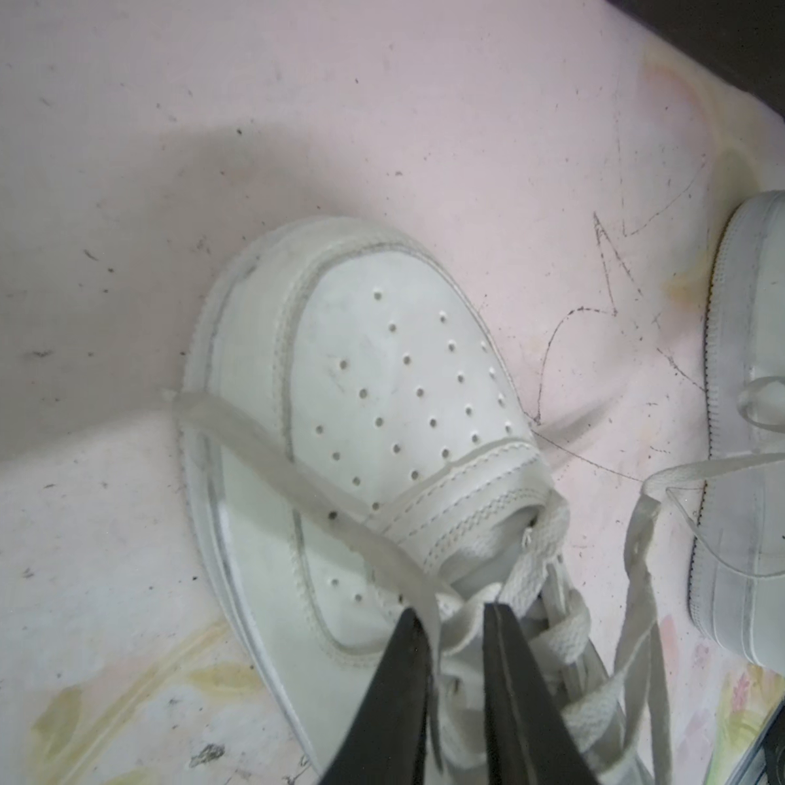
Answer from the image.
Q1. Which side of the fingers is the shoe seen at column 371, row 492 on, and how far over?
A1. 21 mm to the left

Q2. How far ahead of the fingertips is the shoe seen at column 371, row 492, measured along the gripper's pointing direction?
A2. 22 mm

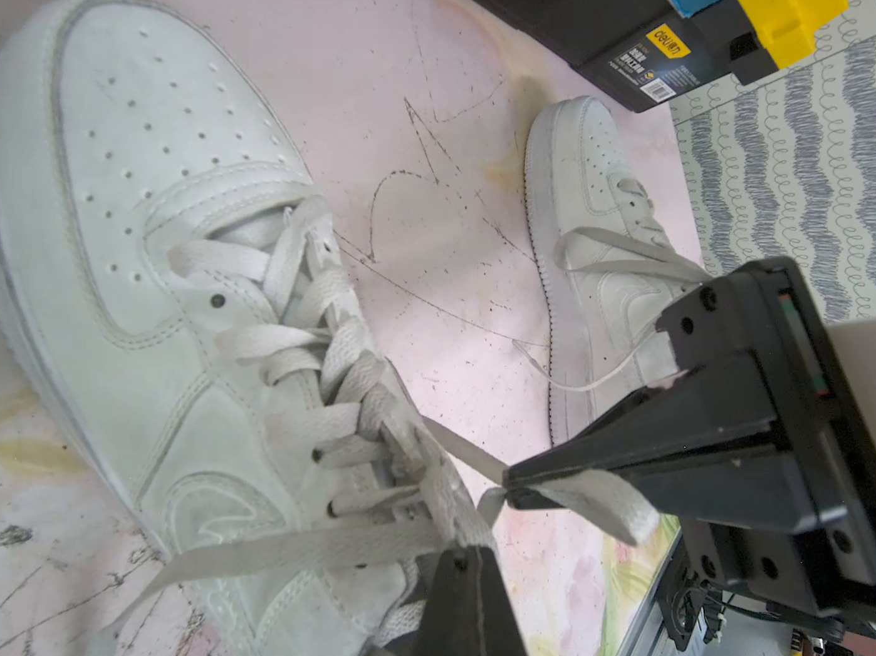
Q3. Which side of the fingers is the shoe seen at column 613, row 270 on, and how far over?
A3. 100 mm to the right

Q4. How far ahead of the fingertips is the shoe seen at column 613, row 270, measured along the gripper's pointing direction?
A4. 210 mm

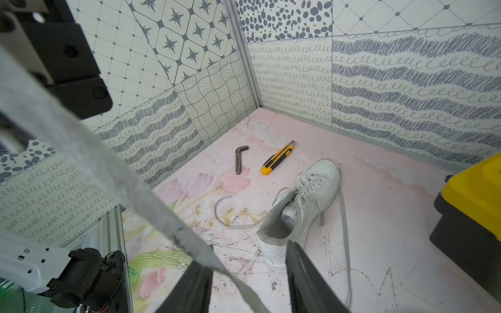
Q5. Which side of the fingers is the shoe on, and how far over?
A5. 98 mm to the right

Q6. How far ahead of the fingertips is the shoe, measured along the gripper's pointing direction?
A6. 198 mm

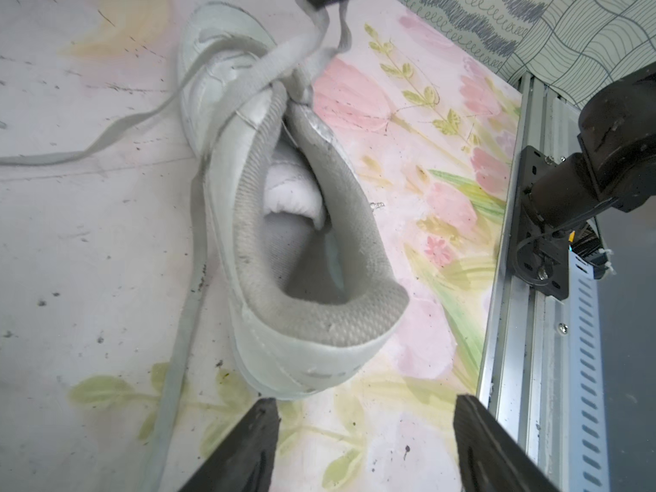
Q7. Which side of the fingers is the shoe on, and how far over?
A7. 39 mm to the left

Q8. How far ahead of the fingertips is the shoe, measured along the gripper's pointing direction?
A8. 86 mm

